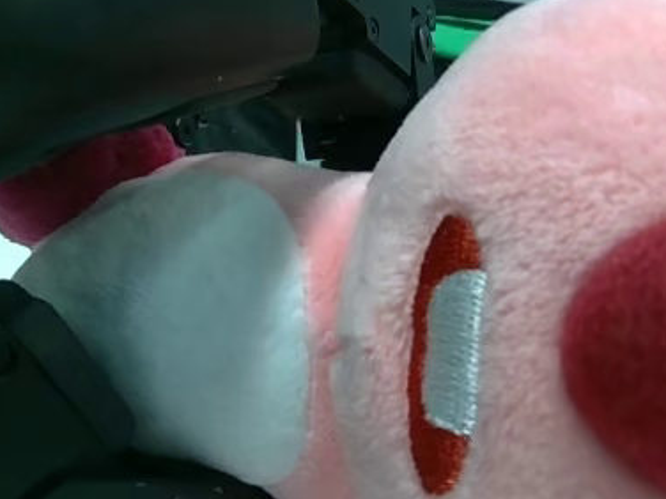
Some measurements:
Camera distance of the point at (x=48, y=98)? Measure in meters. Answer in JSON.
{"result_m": 0.066}
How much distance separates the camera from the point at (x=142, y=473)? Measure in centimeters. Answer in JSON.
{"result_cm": 9.2}
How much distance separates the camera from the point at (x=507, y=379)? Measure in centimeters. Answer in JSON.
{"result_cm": 6.5}
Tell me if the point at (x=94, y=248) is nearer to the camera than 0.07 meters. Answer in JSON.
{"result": false}
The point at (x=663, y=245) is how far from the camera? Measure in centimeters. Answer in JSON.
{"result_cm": 5.8}
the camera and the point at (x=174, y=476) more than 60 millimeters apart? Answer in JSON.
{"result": true}
